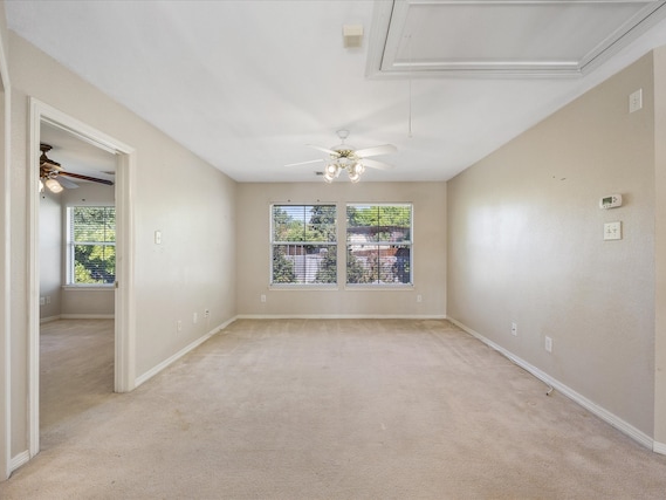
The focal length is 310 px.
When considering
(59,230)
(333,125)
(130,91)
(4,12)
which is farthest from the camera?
(59,230)

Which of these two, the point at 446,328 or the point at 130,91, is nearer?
the point at 130,91

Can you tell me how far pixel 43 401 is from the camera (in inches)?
99.5

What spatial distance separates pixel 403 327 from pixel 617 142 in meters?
3.49

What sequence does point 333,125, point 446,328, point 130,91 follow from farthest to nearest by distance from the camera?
point 446,328 > point 333,125 > point 130,91

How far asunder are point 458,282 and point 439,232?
97 cm

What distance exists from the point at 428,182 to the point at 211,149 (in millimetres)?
3571

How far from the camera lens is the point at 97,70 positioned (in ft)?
6.99

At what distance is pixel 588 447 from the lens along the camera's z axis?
1.86 m

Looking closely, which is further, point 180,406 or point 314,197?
point 314,197

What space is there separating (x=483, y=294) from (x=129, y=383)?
403 cm

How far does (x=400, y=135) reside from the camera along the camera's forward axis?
327 cm

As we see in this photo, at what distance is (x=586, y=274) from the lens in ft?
7.73

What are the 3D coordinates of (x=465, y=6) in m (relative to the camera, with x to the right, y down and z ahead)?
(0.65, -1.20, 1.52)

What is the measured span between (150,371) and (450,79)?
354cm

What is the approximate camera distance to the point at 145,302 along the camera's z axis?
294 centimetres

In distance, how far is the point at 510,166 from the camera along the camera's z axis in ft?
11.3

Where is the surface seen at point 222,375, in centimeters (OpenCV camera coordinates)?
(-104, 120, 302)

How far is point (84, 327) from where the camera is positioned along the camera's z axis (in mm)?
5044

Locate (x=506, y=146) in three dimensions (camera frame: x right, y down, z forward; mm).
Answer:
(1984, -1175, 3516)

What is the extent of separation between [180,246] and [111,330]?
244 cm

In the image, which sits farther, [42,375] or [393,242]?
[393,242]

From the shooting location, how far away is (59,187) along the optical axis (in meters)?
4.17
